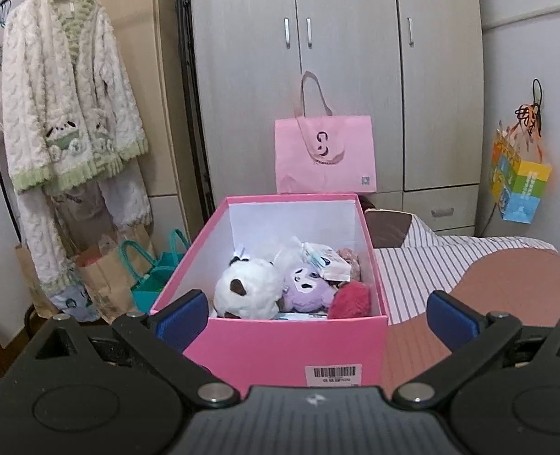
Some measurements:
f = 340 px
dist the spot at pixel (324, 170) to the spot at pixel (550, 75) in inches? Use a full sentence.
The vector from the spot at pixel (324, 170) to the spot at pixel (550, 75) has a length of 30.0 inches.
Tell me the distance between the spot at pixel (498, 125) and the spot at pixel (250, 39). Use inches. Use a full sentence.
The Euclidean distance from the spot at pixel (498, 125) to the spot at pixel (250, 39) measures 36.6 inches.
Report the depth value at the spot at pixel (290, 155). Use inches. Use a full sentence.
The camera is separated from the spot at pixel (290, 155) by 41.5 inches.
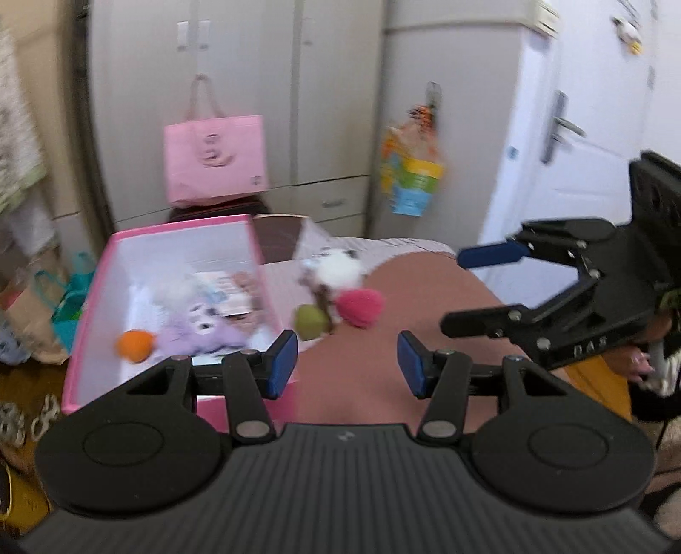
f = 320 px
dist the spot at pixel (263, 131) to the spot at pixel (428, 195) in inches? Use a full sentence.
The vector from the spot at pixel (263, 131) to the spot at pixel (428, 195) has a length of 23.6 inches.
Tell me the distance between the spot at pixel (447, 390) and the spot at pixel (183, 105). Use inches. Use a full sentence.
The Euclidean distance from the spot at pixel (447, 390) to the spot at pixel (183, 105) measures 41.9 inches.
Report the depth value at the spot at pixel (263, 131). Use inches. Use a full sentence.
The camera is separated from the spot at pixel (263, 131) by 39.9 inches.
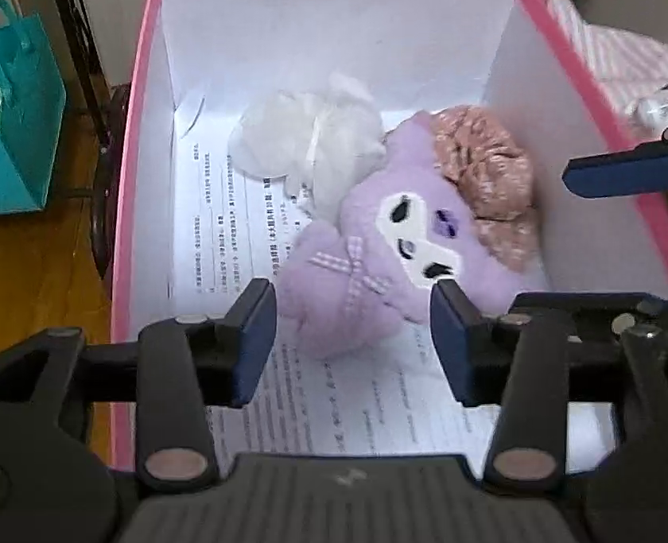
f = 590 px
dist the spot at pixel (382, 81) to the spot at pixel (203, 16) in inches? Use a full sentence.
The vector from the spot at pixel (382, 81) to the spot at pixel (203, 16) has a length of 4.5 inches.
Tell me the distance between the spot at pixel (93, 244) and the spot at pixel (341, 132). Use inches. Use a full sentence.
The Euclidean distance from the spot at pixel (93, 244) to the spot at pixel (341, 132) measures 28.6 inches.
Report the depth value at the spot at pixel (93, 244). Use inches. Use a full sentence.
The camera is separated from the spot at pixel (93, 244) by 35.8 inches.
